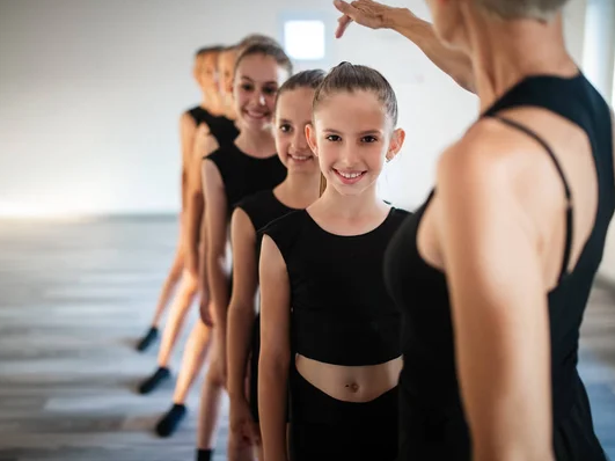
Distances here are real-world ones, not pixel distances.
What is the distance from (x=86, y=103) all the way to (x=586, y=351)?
4610 millimetres

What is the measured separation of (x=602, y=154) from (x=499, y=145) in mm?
162

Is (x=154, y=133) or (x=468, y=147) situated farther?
(x=154, y=133)

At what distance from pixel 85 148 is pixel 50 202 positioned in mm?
583

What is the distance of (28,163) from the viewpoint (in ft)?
19.7

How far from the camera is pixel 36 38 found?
5.78 m

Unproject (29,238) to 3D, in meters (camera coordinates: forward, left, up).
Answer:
(5.42, 2.24, -0.06)

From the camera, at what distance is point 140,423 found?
94.8 inches

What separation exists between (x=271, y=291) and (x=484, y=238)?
2.00 ft

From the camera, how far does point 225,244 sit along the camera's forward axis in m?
1.70

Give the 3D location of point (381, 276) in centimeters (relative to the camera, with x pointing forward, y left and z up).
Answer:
(102, -11, -7)

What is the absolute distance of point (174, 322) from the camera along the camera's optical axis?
2711mm

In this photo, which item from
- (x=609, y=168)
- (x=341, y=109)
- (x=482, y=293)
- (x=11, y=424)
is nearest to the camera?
(x=482, y=293)

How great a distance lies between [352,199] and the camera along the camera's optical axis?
1031 mm

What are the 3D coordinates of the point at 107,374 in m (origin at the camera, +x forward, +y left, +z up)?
(2.85, 0.85, -0.61)

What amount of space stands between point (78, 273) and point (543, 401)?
425cm

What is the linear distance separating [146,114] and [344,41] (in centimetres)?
494

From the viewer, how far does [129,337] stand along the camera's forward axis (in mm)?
3291

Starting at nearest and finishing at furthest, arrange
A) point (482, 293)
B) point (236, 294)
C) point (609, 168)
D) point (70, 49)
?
point (482, 293), point (609, 168), point (236, 294), point (70, 49)

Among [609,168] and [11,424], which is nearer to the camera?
[609,168]

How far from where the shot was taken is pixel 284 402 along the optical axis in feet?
3.61

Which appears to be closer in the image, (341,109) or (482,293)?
(482,293)

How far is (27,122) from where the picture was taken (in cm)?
594
